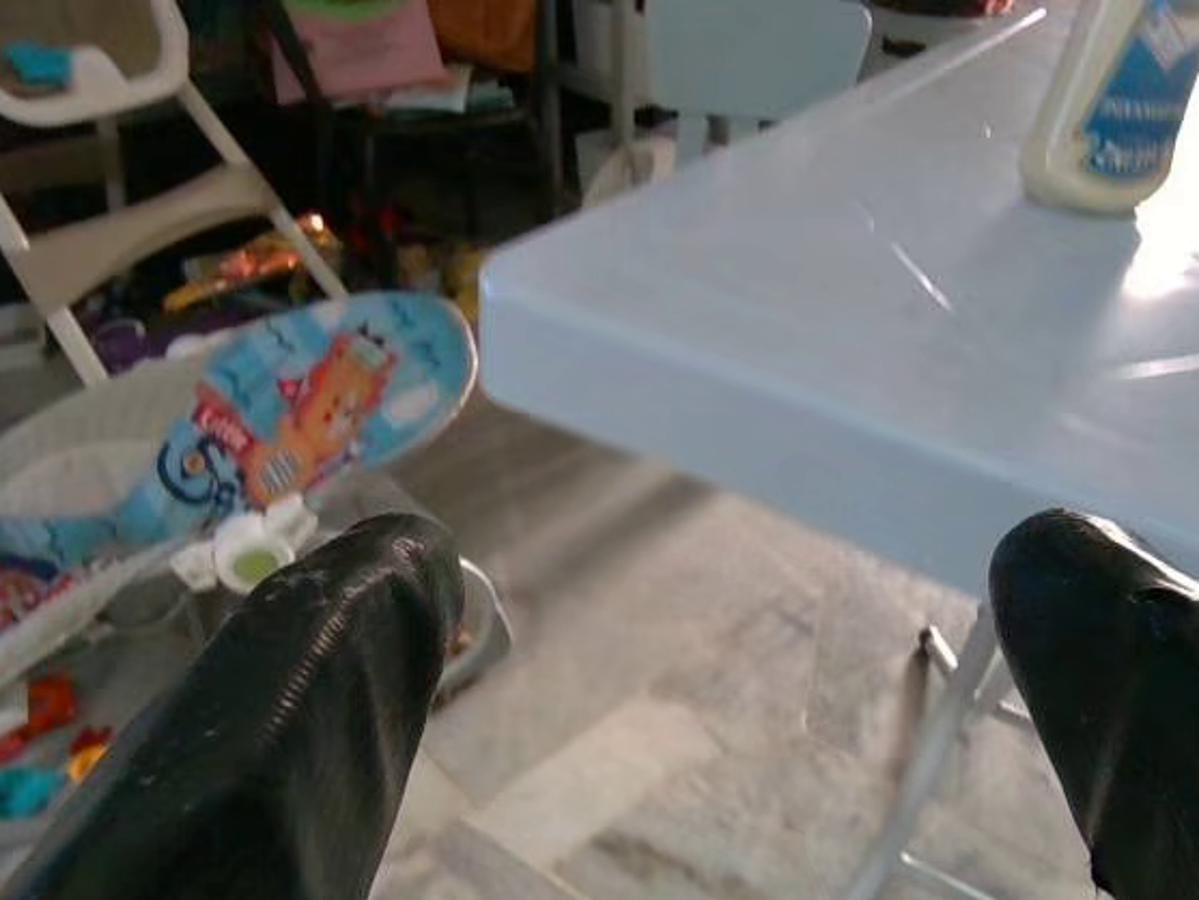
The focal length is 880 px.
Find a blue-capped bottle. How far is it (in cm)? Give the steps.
Pixel: (1101, 149)
Opposite edges: (1055, 76), (1182, 117)
Apparent size = sqrt((1182 - 1055)^2 + (117 - 76)^2) = 133 px
Physical size: about 5.0 cm
Distance from the camera = focal length * physical size / apparent size = 880 * 5.0 / 133 = 33.1 cm
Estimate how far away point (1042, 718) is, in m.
0.092
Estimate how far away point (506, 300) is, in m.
0.266
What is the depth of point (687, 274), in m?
0.283
